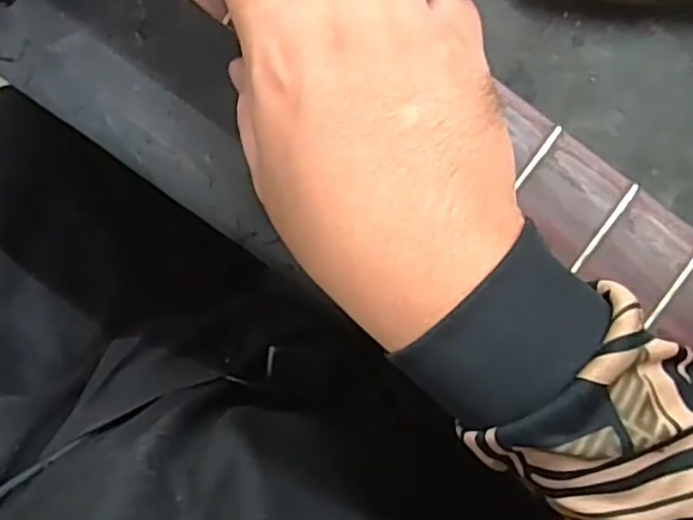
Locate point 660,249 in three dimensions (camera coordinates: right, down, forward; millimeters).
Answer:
(125, -4, 274)

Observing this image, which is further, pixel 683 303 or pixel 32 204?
pixel 32 204

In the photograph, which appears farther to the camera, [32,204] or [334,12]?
[32,204]

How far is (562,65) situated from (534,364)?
0.555 feet

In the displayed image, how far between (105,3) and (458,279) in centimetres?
22.2

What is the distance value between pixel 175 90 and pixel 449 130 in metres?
0.151

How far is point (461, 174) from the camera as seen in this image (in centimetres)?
23.0

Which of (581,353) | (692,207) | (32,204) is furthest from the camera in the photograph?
(32,204)

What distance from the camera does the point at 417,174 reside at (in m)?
0.228

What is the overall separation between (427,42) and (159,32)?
0.477ft

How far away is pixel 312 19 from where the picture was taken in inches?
9.52

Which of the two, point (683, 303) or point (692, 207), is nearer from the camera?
point (683, 303)

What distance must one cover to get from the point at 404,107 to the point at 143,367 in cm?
31.0

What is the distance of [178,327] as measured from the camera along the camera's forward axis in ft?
1.645

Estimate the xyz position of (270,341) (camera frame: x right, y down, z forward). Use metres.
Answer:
(-0.053, 0.056, 0.478)

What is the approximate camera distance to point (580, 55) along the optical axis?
323mm

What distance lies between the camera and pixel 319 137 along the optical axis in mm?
234

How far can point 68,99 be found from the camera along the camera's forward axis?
0.324m

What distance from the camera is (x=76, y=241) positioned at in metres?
0.540

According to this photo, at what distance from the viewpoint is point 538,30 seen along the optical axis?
0.323 meters

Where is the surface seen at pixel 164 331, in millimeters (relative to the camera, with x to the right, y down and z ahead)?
(-132, 51, 498)

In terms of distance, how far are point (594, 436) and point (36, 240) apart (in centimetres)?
45.2

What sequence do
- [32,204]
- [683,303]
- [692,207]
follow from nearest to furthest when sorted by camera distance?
[683,303]
[692,207]
[32,204]
